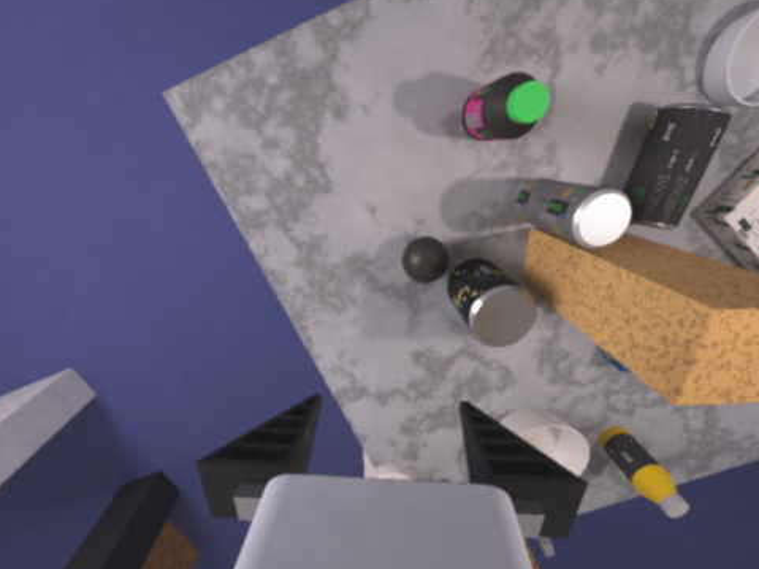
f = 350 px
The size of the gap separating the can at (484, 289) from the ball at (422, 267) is 0.02 m.
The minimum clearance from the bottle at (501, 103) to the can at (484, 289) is 0.14 m.
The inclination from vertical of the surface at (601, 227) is 90 deg.
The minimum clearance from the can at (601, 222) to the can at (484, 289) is 0.06 m.
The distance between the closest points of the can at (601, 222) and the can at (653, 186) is 0.06 m.
